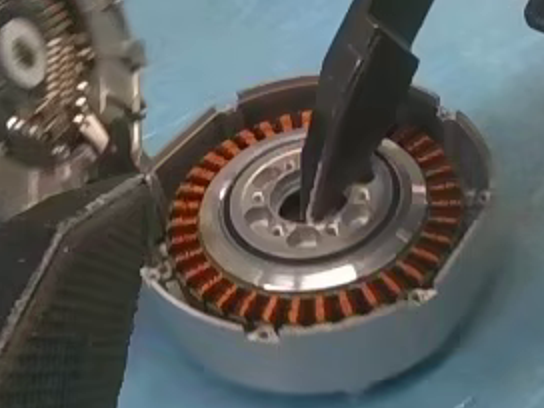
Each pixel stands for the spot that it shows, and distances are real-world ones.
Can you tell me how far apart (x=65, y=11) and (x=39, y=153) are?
46mm

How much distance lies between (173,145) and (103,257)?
12.8cm

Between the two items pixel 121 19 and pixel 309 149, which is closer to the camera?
pixel 309 149

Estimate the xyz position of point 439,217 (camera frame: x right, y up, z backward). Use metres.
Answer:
(0.040, -0.003, -0.188)

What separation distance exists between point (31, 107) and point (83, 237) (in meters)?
0.10

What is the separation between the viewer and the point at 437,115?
0.675 ft

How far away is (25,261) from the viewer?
0.251 feet

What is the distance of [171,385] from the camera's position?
19.8 centimetres

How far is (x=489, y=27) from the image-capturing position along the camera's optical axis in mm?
285

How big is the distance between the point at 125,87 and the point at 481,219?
97 millimetres

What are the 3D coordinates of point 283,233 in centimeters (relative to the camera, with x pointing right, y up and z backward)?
(0.3, -0.7, -19.2)

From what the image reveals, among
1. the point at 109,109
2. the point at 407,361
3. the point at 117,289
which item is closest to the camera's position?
the point at 117,289

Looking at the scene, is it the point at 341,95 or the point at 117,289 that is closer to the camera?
the point at 117,289

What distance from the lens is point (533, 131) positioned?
239 millimetres

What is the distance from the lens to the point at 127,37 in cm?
21.3

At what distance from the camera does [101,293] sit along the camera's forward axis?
0.284ft

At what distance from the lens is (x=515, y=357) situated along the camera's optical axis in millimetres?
184

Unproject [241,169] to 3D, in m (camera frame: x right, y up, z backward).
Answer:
(-0.008, 0.009, -0.208)

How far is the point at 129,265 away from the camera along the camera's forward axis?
0.10 meters

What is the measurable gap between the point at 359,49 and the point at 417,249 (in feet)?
0.16

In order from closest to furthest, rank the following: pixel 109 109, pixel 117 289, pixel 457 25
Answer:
pixel 117 289, pixel 109 109, pixel 457 25

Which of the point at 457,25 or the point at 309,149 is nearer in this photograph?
the point at 309,149

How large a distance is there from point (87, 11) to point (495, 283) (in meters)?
0.12
